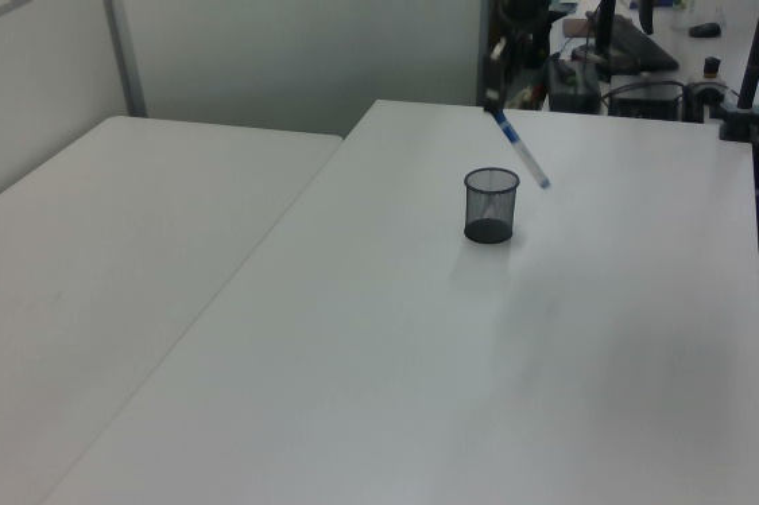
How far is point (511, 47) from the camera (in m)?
1.10
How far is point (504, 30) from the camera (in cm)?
109.0
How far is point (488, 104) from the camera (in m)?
1.17
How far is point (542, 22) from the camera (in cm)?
108.9
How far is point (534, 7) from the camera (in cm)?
106.6
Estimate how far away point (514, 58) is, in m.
1.12
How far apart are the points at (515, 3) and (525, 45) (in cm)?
7.7
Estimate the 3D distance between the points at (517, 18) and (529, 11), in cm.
1.7
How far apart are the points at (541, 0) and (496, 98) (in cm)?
14.7
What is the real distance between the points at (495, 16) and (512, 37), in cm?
3.6
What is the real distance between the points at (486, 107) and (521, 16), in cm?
13.9
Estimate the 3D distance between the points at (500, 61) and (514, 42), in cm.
4.2
